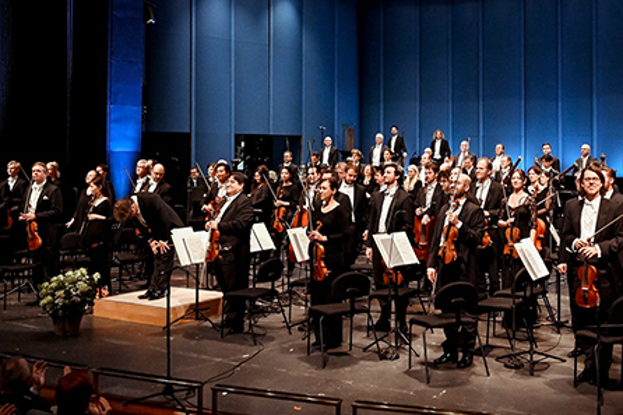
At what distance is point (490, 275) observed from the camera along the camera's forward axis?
26.9 feet

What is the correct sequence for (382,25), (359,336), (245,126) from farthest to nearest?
1. (382,25)
2. (245,126)
3. (359,336)

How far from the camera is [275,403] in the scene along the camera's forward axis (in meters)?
5.39

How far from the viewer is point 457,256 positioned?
686 centimetres

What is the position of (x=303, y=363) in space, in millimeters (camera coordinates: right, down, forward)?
(-65, 1399, 6414)

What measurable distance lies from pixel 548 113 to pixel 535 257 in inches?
564

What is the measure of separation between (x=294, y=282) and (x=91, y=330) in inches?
88.0

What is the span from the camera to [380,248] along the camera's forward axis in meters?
6.23

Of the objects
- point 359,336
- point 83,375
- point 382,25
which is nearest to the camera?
point 83,375

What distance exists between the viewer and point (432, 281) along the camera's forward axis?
6766mm

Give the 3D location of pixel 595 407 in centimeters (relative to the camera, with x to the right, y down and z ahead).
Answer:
(210, 147, 522)

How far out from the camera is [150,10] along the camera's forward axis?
47.8ft

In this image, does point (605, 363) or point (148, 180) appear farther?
point (148, 180)

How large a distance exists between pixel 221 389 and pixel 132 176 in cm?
974

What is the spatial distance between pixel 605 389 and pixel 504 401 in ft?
3.12

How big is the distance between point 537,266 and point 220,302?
3962 millimetres

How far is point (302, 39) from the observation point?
19164 mm

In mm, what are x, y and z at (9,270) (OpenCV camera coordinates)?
(-3598, 740, 8558)

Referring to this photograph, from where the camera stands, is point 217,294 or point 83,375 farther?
point 217,294

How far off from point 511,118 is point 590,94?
216cm

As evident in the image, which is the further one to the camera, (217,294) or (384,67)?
(384,67)

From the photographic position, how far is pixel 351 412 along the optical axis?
16.9 ft

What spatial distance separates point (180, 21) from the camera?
15.8m
